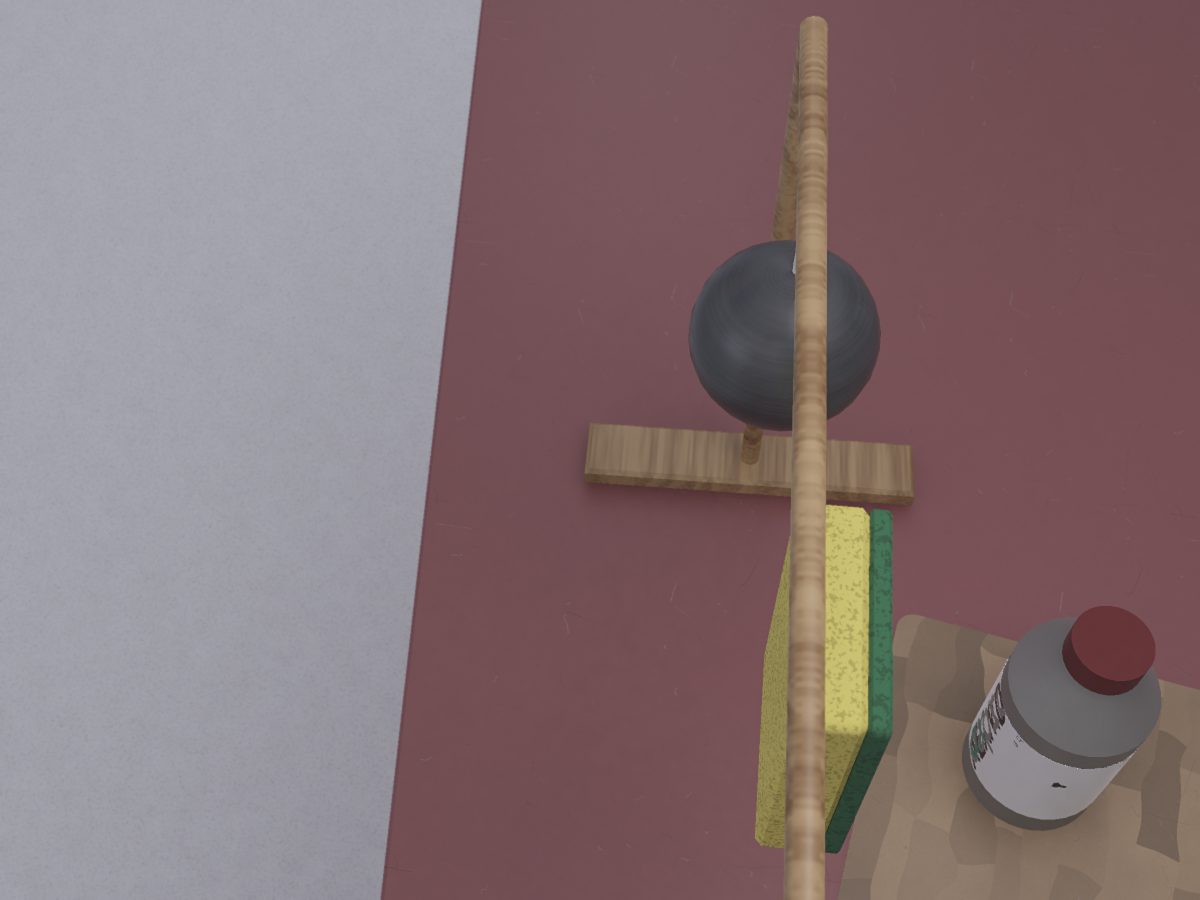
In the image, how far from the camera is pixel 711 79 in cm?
85.6

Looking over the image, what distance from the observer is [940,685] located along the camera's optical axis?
63.9 cm

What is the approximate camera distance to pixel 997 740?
0.568 meters

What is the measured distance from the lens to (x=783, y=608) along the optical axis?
0.398 metres

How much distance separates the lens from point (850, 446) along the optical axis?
695mm

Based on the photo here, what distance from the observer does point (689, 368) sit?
0.738 meters

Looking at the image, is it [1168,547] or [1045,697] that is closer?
[1045,697]

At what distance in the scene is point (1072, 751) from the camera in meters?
0.530

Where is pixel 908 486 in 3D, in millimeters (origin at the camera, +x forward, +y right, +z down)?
(683, 149, 18)

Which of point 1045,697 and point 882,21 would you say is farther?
point 882,21

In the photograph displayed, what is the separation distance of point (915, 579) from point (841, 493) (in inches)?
2.12

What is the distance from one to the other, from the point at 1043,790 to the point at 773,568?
0.540 feet

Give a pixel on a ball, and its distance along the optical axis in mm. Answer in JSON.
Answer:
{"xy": [761, 335], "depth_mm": 464}

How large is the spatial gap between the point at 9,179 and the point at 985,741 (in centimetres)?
165.8

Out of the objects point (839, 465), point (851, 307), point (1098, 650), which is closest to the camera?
point (851, 307)

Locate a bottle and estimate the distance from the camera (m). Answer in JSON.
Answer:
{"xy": [1063, 718], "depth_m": 0.528}

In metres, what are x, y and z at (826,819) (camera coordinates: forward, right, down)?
(0.405, 0.065, 0.106)

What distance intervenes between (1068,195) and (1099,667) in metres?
0.378

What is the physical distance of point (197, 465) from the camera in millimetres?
1618
